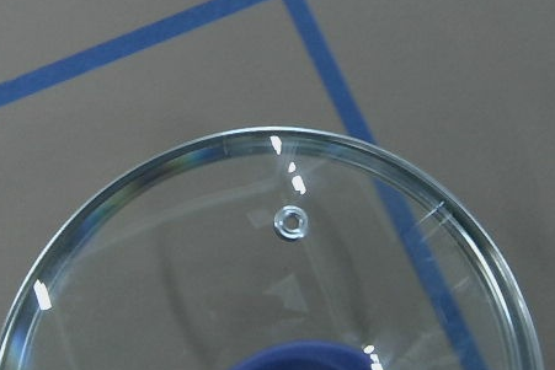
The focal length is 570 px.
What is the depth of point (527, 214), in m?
0.27
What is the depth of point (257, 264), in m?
0.25
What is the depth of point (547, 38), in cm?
27.8
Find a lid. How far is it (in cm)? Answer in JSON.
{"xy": [263, 266], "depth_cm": 24.9}
